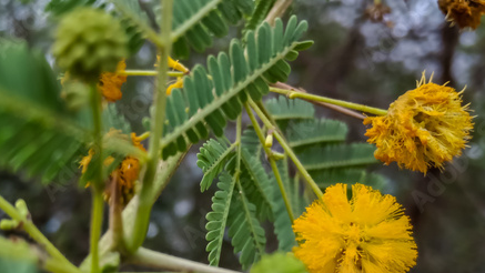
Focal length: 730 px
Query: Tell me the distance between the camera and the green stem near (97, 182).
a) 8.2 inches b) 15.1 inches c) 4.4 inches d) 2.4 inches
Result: d
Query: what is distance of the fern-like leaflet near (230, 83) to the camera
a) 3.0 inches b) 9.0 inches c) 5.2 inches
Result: a
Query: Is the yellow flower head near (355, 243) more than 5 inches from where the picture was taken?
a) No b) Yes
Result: a
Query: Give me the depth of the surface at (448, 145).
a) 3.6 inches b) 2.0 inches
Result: a
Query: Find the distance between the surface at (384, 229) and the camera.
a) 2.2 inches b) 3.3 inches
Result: b
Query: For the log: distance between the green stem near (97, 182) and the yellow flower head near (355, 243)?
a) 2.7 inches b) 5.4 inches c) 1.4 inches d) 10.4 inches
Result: c
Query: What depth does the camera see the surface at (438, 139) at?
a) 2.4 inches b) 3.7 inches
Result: b
